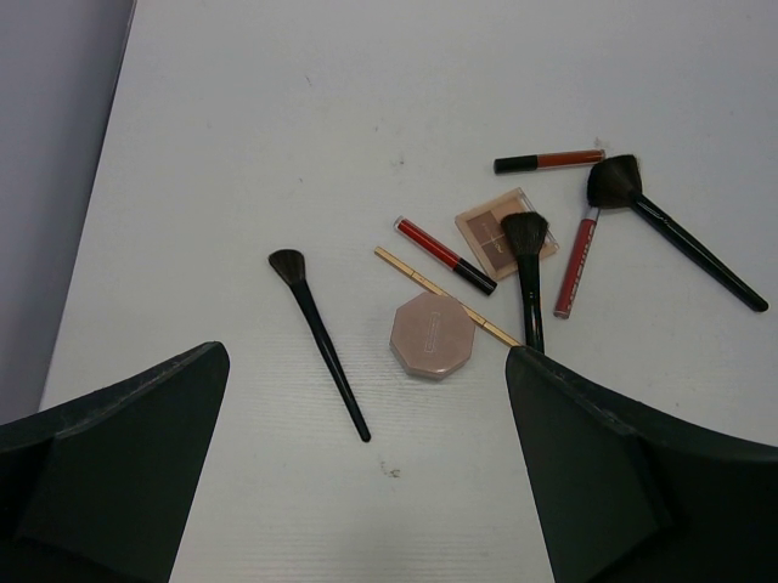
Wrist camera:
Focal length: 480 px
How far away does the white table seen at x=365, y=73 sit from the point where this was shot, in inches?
18.6 in from the camera.

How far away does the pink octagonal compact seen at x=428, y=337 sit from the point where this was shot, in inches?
14.3 in from the camera.

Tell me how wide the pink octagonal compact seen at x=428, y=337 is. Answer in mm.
Around 64 mm, I'd say.

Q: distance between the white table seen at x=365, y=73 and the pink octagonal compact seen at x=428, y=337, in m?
I'd say 0.283 m.

